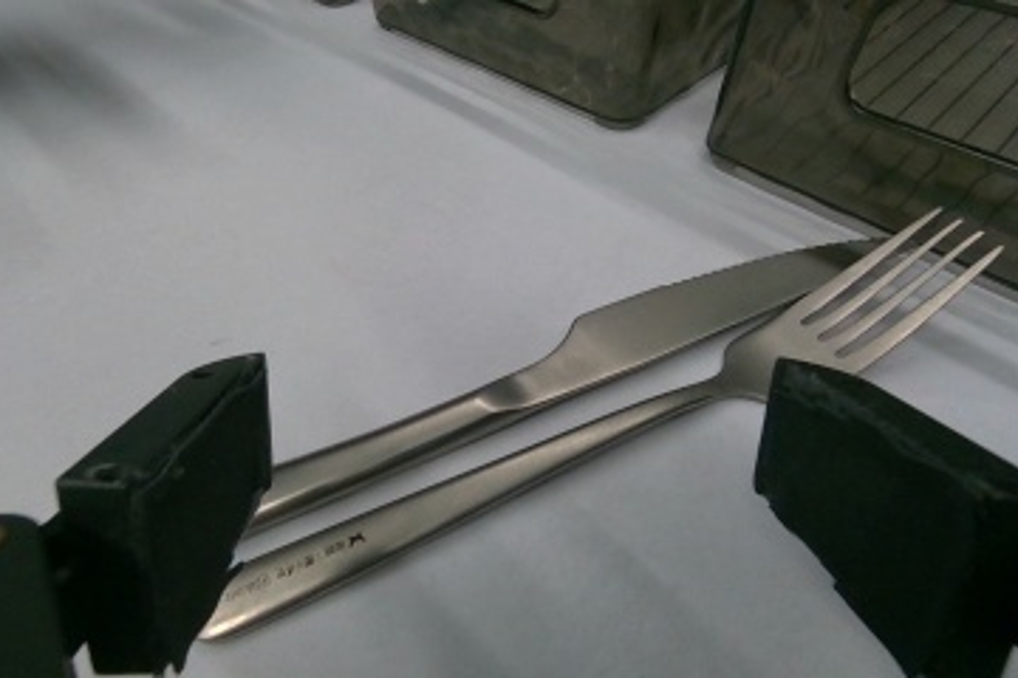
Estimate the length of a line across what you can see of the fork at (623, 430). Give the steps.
Real size ≈ 18.4 cm
Opposite edges: (221, 637), (943, 266)
Apparent size = √((943 − 221)² + (637 − 266)²) = 812 px
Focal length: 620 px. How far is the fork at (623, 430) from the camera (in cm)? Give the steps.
Distance = focal length × real size ÷ apparent size = 620 × 18.4 ÷ 812 = 14.0 cm
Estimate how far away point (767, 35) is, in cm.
16.9
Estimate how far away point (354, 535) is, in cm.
13.0
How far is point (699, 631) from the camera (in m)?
0.114
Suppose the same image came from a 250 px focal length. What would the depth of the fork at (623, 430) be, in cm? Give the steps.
Distance = focal length × real size ÷ apparent size = 250 × 18.4 ÷ 812 = 5.7 cm
